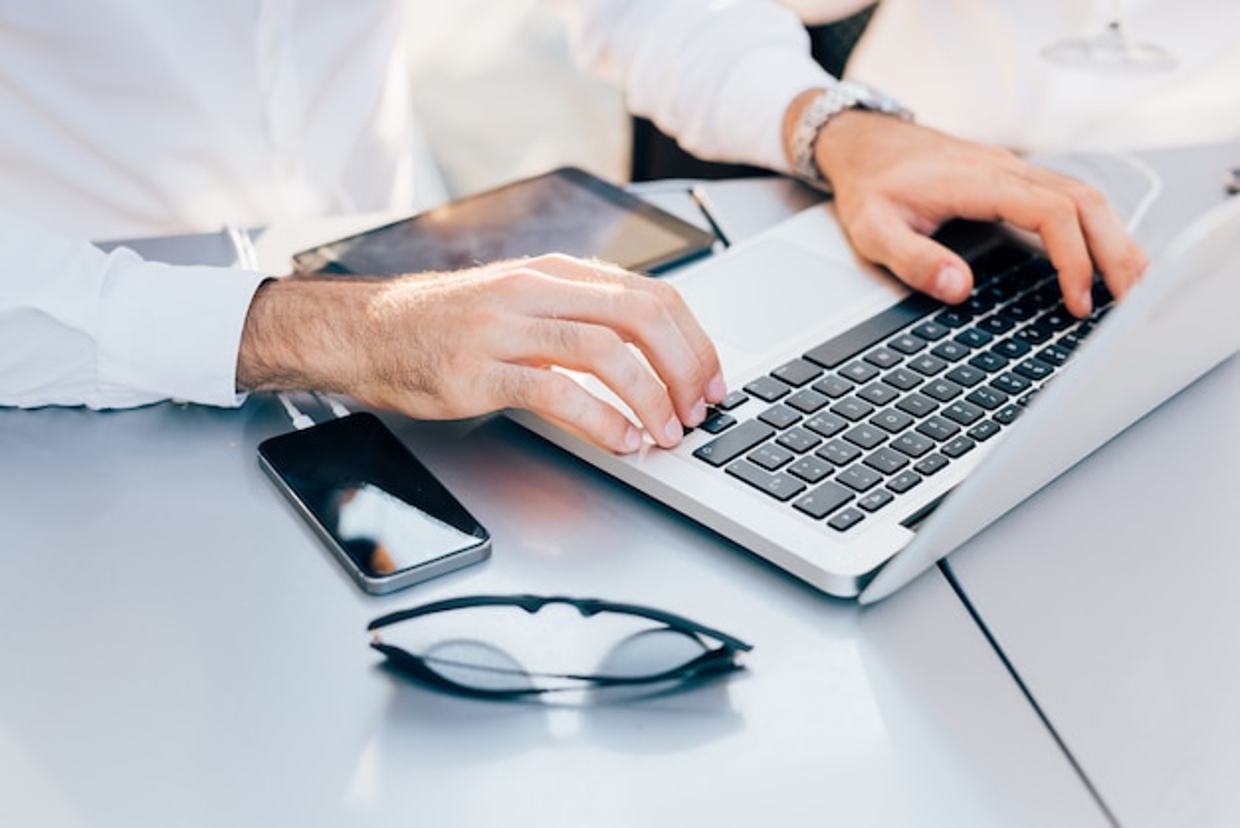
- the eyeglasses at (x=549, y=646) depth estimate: 84.6 centimetres
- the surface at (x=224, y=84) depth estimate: 128.2 centimetres
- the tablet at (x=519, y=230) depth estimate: 113.2 centimetres
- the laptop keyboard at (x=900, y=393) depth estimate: 96.7 centimetres
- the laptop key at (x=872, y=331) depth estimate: 102.6 centimetres
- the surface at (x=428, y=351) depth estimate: 95.1 centimetres
